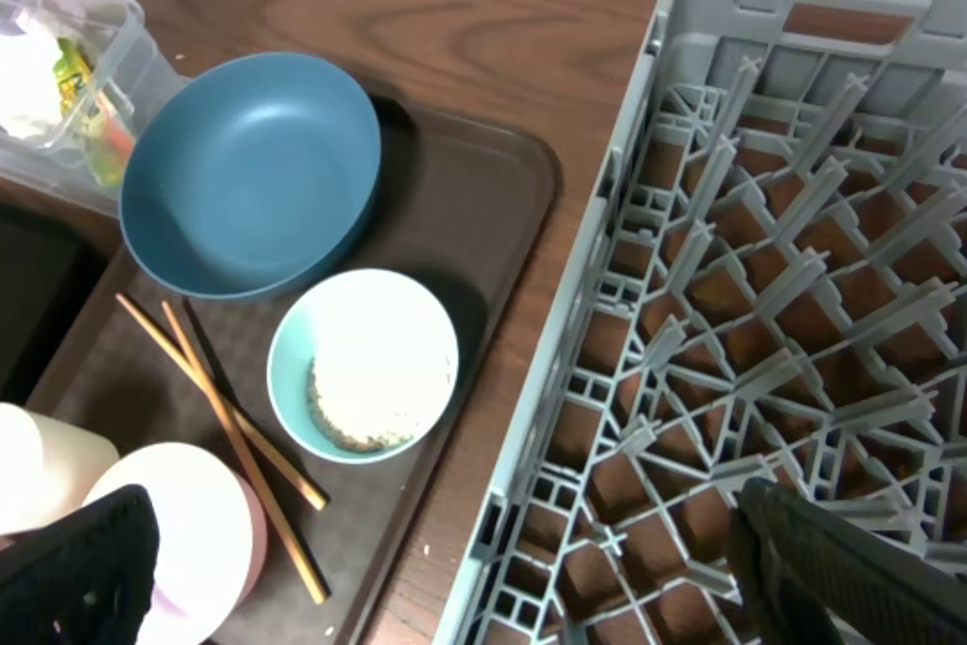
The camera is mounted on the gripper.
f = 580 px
### In which direction, left or right, would the dark-blue bowl near [253, 163] need to slide to be horizontally centred in this wrist-camera image?
A) right
B) left
A

### Gripper fingertips to the white bowl near [369, 325], straight line: at most 6 inches?
A) No
B) Yes
A

### In the image, should the white bowl near [369, 325] move up or down to reach the dark-blue bowl near [253, 163]?
A) down
B) up
B

